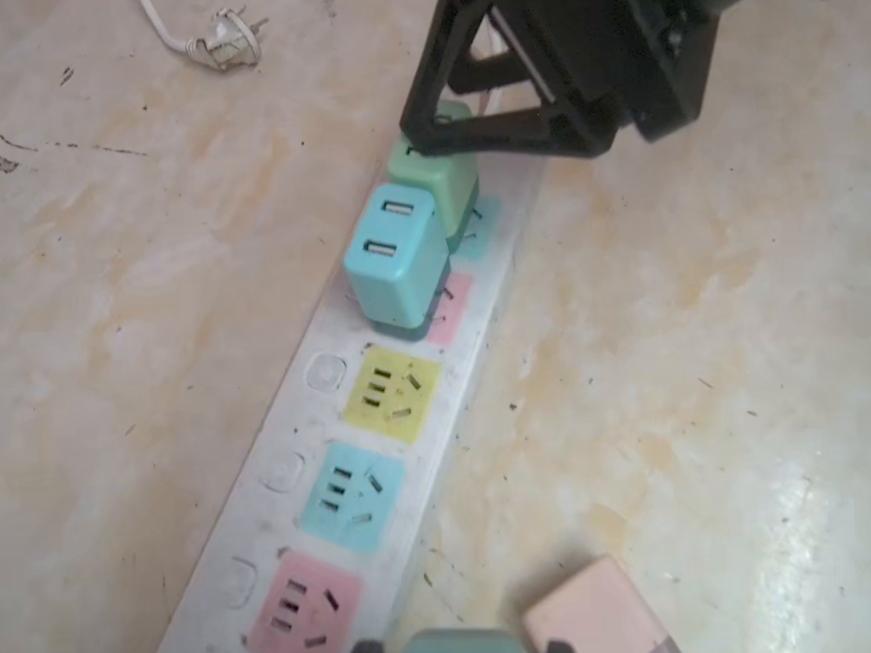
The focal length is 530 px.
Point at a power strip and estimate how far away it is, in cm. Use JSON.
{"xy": [302, 570], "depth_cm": 19.7}
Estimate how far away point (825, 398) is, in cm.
22.8
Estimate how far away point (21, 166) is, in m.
0.34
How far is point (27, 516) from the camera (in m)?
0.25
